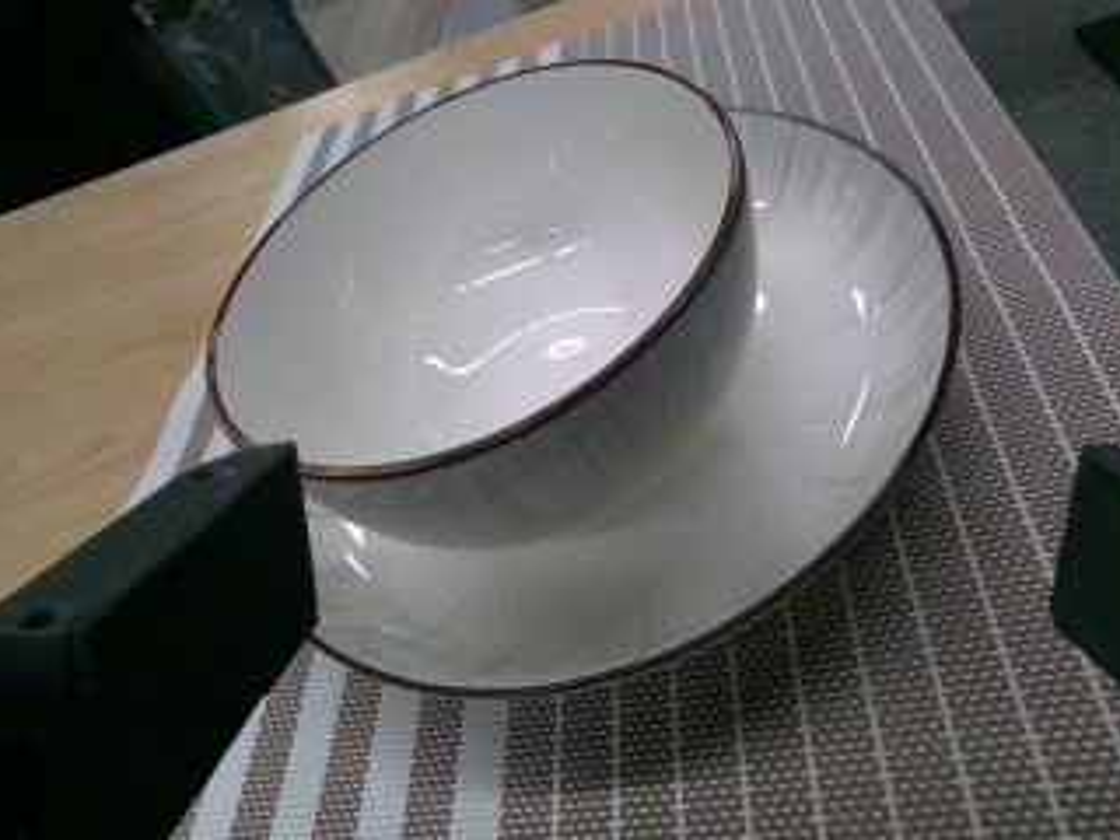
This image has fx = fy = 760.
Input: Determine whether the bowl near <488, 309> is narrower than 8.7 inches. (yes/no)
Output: Yes.
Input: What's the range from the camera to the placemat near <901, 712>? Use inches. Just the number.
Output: 5.6
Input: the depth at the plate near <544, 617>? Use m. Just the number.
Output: 0.170
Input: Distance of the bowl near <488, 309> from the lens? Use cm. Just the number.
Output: 20.0
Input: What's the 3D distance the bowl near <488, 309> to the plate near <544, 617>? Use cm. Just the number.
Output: 8.1
